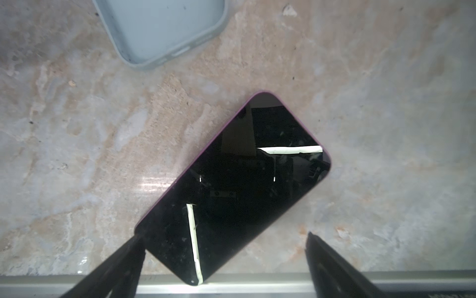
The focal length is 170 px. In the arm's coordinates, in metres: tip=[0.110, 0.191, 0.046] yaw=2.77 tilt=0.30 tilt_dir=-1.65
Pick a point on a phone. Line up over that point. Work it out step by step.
Phone: at (263, 162)
Spot straight below the gripper: (227, 215)
Offset right in the picture ≈ 0.024 m
Offset up in the picture ≈ 0.037 m
Picture right, in the arm's axes = (cos(yaw), sin(yaw)) = (cos(2.77), sin(2.77)) = (-0.932, 0.363)
Picture up, in the arm's axes = (-sin(yaw), cos(yaw)) = (-0.363, -0.932)
Move = offset right × picture right + offset up × picture up = 0.024 × (-0.932, 0.363) + 0.037 × (-0.363, -0.932) = (-0.036, -0.026) m
New position = tip + move = (0.110, 0.191) + (-0.036, -0.026) = (0.074, 0.165) m
Length of the move = √((-0.036)² + (-0.026)²) = 0.044 m
Lined up before the move (within 0.02 m)? 0.044 ≥ 0.02, so no
